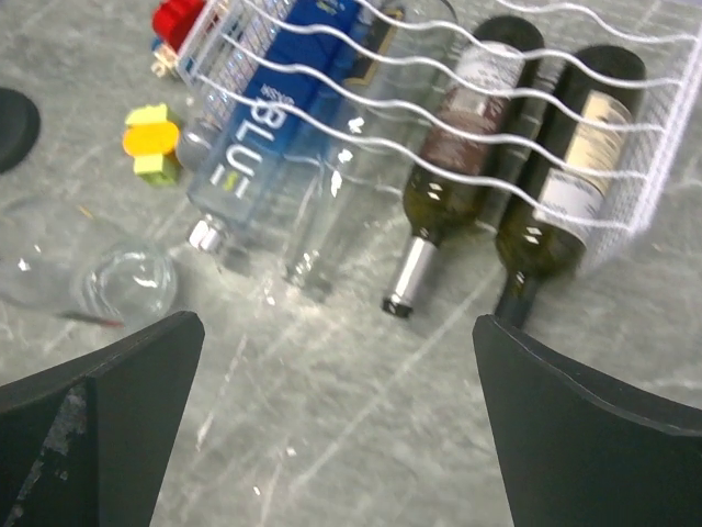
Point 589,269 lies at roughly 443 millimeters from the camera.
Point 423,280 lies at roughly 460 millimeters from the camera.
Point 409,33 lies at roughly 427 millimeters from the camera.
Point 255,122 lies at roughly 440 millimeters from the camera.
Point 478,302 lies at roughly 448 millimeters from the camera.
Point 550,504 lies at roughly 90 millimeters from the camera.
